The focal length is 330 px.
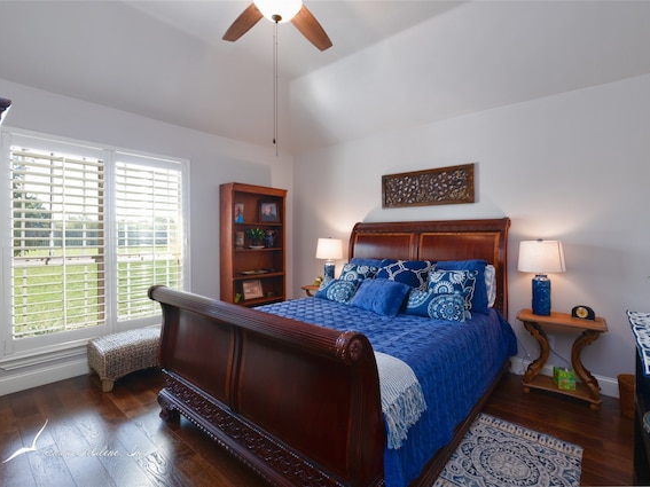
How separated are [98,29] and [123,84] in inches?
20.9

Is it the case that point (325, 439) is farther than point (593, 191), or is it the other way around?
point (593, 191)

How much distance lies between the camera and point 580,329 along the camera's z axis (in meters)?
2.60

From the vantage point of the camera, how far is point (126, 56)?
117 inches

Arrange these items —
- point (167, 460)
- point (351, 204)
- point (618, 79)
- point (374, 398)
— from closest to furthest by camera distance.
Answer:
point (374, 398) < point (167, 460) < point (618, 79) < point (351, 204)

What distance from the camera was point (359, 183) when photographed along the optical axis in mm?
4406

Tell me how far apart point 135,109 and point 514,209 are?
4.05 metres

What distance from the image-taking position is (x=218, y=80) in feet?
11.7

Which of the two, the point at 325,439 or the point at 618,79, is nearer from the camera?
the point at 325,439

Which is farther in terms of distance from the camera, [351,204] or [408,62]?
[351,204]

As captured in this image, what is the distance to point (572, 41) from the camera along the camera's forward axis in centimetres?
258

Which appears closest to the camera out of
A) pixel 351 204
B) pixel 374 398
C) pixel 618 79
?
pixel 374 398

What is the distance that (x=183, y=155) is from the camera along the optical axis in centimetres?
396

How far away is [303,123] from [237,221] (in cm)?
162

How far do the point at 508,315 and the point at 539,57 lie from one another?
234cm

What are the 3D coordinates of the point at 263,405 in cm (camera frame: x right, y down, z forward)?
(-33, 87, 176)

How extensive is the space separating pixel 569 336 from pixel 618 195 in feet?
4.23

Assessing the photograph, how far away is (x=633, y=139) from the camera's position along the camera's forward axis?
2.65 meters

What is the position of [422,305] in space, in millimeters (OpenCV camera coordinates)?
(813, 517, 2705)

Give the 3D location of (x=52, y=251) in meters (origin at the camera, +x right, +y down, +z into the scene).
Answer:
(-2.49, 0.07, 2.99)

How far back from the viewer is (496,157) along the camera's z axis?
330 cm

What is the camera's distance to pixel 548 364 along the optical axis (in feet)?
9.93

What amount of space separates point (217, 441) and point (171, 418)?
62cm
